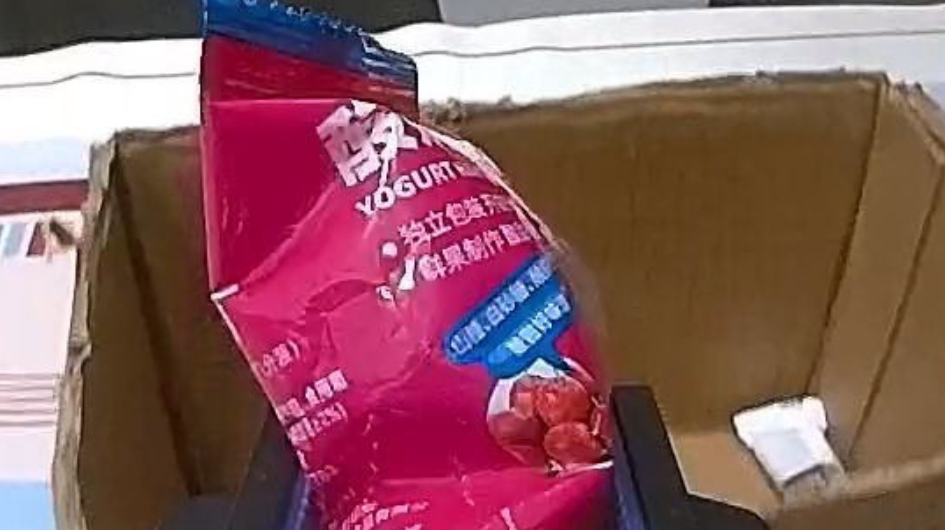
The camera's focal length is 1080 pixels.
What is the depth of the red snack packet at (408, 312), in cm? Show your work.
Physical size ≈ 3.1 cm
Opposite edges: (259, 386), (552, 243)
Size in the image = √((552 − 259)² + (386 − 243)²) = 326 px
Distance = focal length × physical size / size in the image = 1080 × 3.1 / 326 = 10.3 cm
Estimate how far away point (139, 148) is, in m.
0.28
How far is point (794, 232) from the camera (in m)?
0.33
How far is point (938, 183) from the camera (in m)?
0.29
